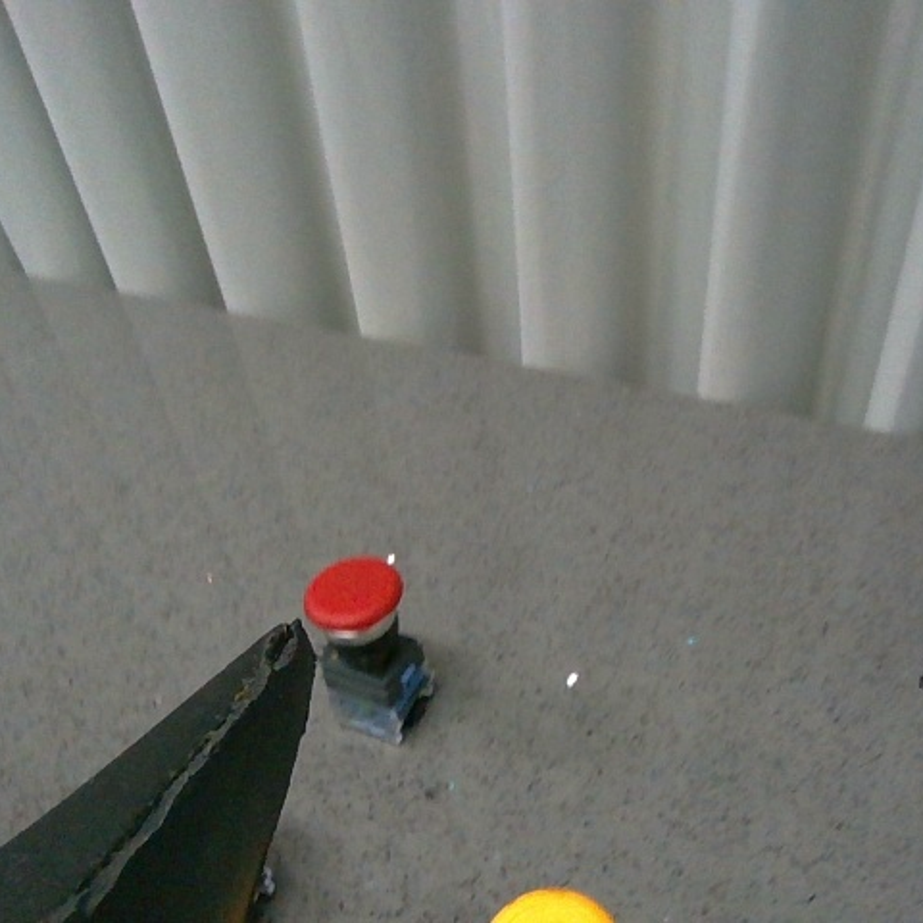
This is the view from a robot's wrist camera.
For the next grasp on the red button seen at <354, 597>, shift left or shift right? Answer: For the red button seen at <354, 597>, it's left.
Advance the TCP 7.2 cm along its approach direction: would it remain short of the red button seen at <354, 597>? Answer: Yes.
